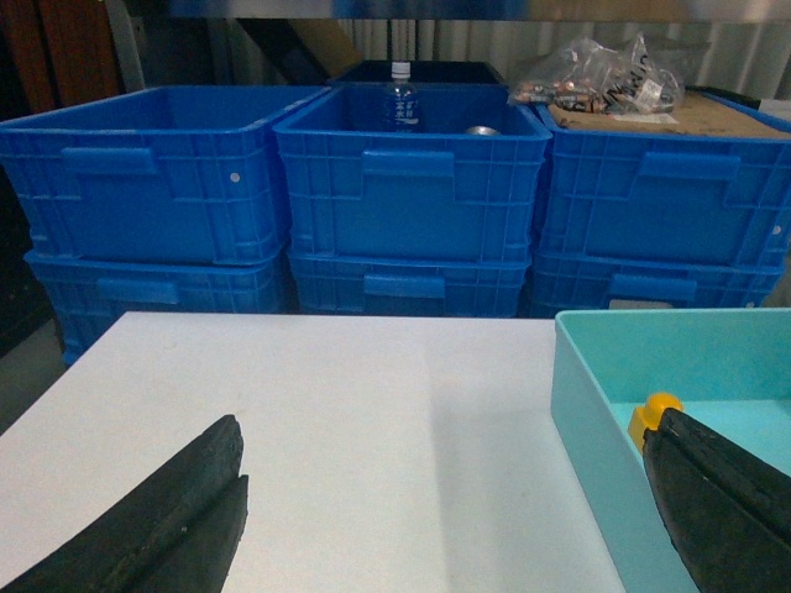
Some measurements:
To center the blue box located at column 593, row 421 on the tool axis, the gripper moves 0.13 m to the right and 0.18 m down.
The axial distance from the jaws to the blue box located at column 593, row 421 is 0.19 m.
